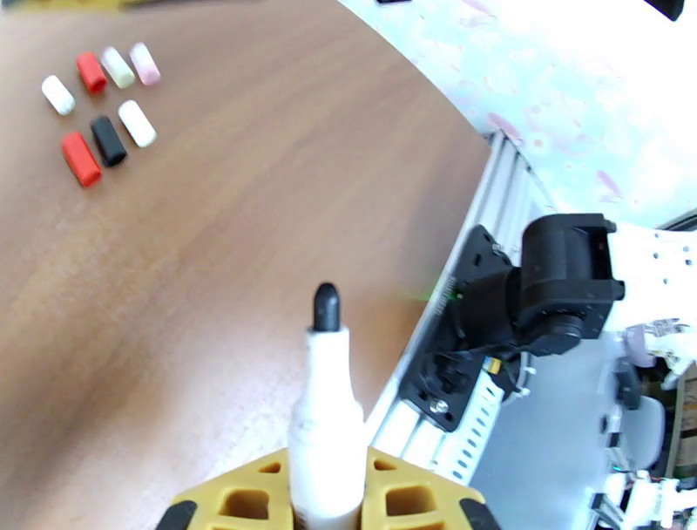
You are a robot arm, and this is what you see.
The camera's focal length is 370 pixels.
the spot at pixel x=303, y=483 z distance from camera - 5.5 cm.
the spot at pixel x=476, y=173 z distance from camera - 38.4 cm.
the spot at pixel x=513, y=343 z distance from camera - 23.5 cm.
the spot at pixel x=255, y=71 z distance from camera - 27.3 cm.
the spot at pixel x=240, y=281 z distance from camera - 22.4 cm.
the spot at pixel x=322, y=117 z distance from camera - 29.3 cm.
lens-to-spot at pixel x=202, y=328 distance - 20.6 cm.
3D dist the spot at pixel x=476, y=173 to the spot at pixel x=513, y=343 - 22.4 cm.
